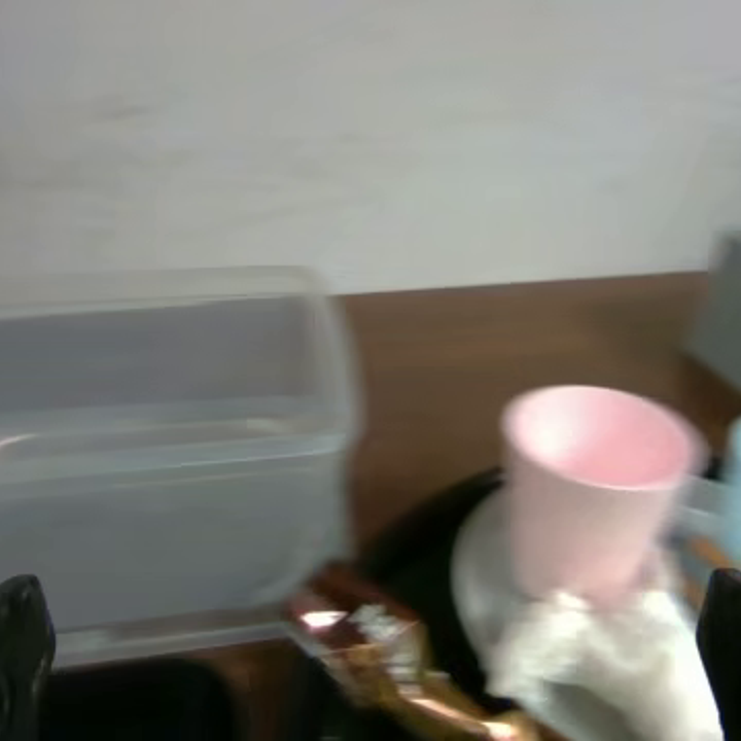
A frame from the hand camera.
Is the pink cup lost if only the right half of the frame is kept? no
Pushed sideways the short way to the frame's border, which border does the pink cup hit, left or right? right
